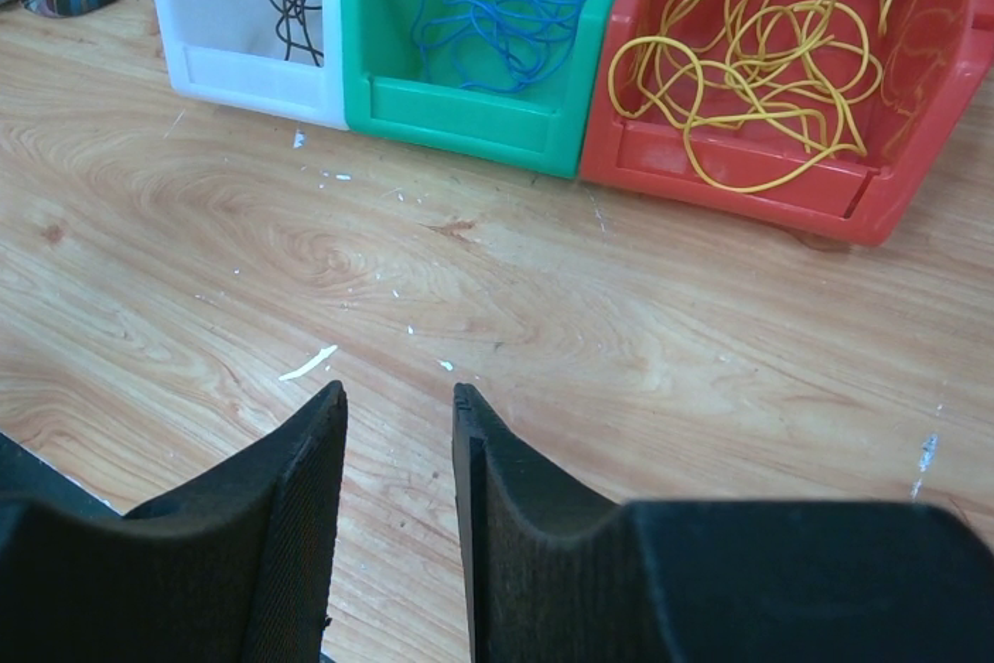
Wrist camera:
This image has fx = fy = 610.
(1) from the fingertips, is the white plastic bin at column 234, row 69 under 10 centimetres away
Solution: no
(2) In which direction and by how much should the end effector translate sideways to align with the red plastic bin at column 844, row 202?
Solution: 164 millimetres to the right
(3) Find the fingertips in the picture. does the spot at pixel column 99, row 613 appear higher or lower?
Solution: lower
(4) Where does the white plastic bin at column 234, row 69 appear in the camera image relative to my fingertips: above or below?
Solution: above
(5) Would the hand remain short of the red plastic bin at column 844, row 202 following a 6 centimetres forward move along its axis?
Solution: yes
